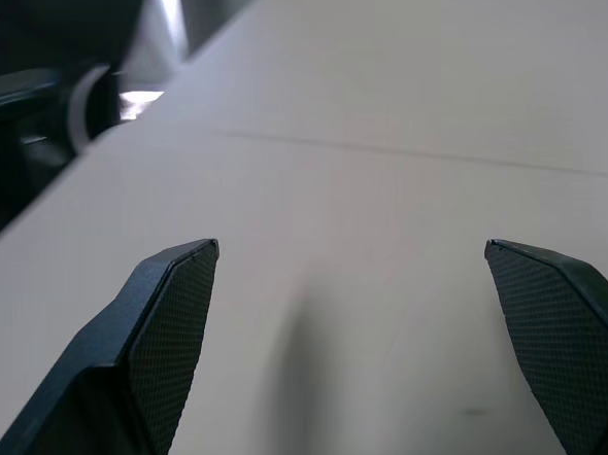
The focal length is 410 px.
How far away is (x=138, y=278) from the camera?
72 millimetres

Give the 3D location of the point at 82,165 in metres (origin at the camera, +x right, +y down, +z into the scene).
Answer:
(-0.142, -0.040, 0.260)

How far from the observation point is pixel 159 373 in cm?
6.8

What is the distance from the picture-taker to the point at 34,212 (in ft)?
0.739

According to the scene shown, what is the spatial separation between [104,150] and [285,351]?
20.5 centimetres

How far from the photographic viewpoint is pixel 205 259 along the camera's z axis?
9.3 centimetres

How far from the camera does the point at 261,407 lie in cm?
12.9

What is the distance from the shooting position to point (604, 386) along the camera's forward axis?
0.061 meters

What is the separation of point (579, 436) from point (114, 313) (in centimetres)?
7.9

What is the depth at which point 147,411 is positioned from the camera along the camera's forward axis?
64 mm

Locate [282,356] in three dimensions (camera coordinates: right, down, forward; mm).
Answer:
(-7, 46, 143)

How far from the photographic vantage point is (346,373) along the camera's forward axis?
0.445 feet

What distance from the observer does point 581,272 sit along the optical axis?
7.1 centimetres

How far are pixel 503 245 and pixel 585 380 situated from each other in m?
0.036

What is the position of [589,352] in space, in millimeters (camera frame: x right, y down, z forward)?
(46, 20, 64)

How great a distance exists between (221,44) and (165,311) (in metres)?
0.444

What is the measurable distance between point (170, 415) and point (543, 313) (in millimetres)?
72

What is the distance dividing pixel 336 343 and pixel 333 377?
0.013 meters
